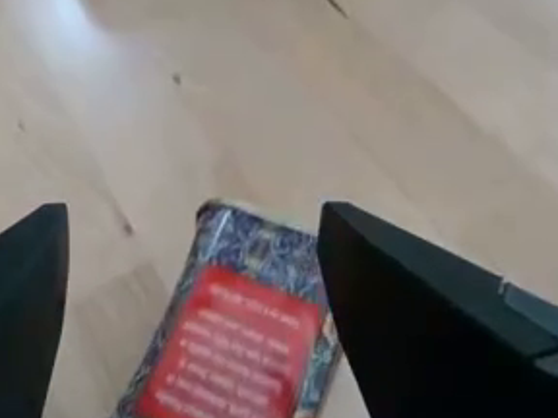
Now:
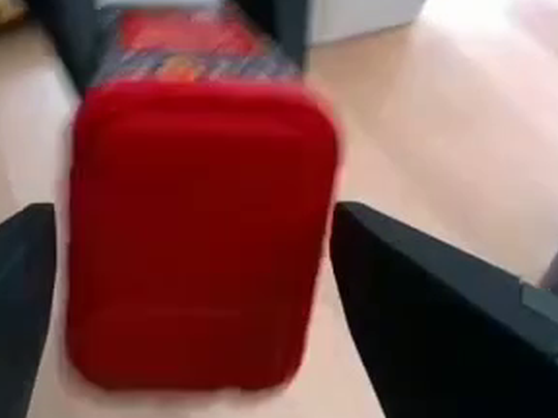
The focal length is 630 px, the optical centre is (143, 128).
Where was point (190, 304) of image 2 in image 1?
moved
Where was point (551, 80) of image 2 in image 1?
out of view
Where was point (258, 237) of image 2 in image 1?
moved
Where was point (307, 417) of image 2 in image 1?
out of view
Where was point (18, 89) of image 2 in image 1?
out of view
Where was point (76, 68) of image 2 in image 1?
moved
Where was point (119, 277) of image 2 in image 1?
moved
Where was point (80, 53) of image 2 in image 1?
moved
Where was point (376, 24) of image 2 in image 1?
out of view
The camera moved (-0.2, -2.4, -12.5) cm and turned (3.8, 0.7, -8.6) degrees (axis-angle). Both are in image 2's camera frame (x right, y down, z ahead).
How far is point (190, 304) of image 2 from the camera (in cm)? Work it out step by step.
Same point in image 1: it moved, so can't triangulate
Depth ≈ 10.6 cm
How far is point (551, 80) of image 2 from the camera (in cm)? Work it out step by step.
Same point in image 1: out of view, so can't triangulate
Depth ≈ 46.7 cm
